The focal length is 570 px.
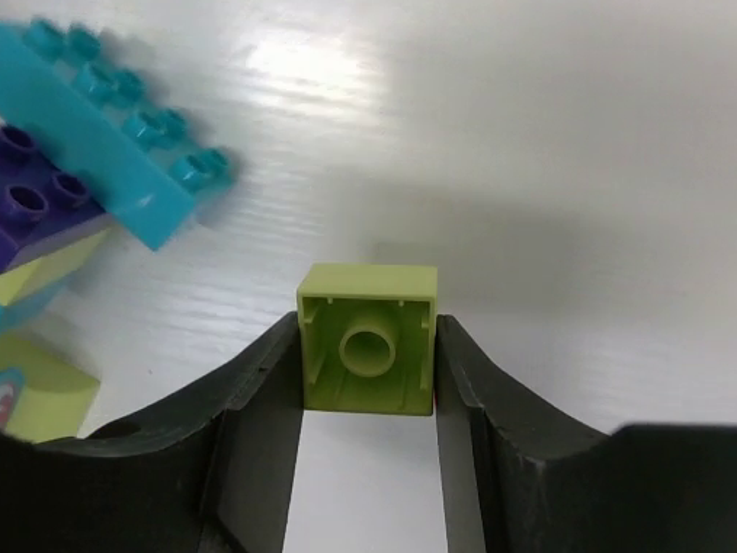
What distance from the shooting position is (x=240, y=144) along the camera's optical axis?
17.1 centimetres

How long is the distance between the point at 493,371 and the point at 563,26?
0.342 ft

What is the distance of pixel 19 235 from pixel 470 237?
0.117 metres

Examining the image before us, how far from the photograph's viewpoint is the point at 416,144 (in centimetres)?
16.6

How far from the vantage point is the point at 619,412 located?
7.37 inches

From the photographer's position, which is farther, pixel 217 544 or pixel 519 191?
pixel 519 191

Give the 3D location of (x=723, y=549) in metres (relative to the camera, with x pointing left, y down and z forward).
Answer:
(-0.019, 0.014, 0.029)

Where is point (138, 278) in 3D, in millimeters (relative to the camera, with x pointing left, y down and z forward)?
(74, 1, 188)

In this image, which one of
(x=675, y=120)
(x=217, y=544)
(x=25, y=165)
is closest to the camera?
(x=217, y=544)

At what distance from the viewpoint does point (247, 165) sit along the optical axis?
0.567ft

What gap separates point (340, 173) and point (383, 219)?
19 millimetres

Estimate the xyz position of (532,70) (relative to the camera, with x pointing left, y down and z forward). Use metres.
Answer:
(-0.046, -0.058, 0.157)

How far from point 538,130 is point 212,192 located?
0.307 feet

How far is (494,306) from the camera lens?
18.0 centimetres

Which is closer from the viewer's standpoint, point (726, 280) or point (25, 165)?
point (25, 165)

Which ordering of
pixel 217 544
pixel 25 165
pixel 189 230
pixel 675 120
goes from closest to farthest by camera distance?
1. pixel 217 544
2. pixel 25 165
3. pixel 675 120
4. pixel 189 230

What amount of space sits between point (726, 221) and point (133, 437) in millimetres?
168

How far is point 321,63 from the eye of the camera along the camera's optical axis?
16.1cm

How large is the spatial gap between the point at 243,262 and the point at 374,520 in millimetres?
105

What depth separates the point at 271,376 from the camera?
4.08 inches

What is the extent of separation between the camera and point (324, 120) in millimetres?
166

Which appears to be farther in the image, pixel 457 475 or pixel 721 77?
pixel 721 77

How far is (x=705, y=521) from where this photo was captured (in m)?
0.030
